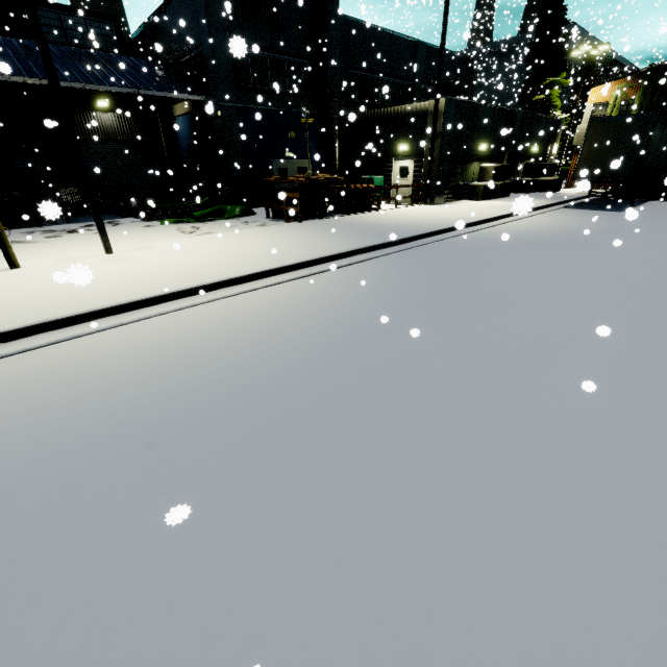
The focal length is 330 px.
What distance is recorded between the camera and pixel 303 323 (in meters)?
5.71

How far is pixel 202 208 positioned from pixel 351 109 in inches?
505

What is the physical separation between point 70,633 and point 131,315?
497 cm

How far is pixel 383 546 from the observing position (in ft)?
7.84

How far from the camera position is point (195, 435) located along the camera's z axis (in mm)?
3391

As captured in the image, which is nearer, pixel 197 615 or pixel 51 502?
pixel 197 615

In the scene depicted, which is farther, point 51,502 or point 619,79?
point 619,79

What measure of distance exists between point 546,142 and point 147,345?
32.2 m

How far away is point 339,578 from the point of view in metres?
2.21

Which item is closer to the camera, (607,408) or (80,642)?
(80,642)

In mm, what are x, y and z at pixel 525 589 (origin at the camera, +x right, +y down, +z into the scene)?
(1230, 1636, 2133)

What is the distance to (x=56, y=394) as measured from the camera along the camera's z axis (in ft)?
13.3

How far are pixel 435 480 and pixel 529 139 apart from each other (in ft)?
95.6

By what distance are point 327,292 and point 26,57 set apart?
19.6 m

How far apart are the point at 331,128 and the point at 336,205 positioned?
30.5ft

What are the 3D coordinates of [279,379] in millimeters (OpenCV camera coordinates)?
(-682, 589, 4238)

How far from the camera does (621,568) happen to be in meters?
2.23

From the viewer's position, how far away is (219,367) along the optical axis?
4523 millimetres

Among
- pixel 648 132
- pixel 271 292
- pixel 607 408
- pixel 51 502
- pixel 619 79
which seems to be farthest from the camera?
pixel 619 79

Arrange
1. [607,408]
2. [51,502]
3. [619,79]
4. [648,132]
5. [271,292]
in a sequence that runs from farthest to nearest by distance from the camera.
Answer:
1. [619,79]
2. [648,132]
3. [271,292]
4. [607,408]
5. [51,502]

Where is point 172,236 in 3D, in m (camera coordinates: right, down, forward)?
(-6.05, -3.66, 12.52)

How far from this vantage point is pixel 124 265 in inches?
328

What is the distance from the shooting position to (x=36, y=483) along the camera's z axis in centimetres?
290
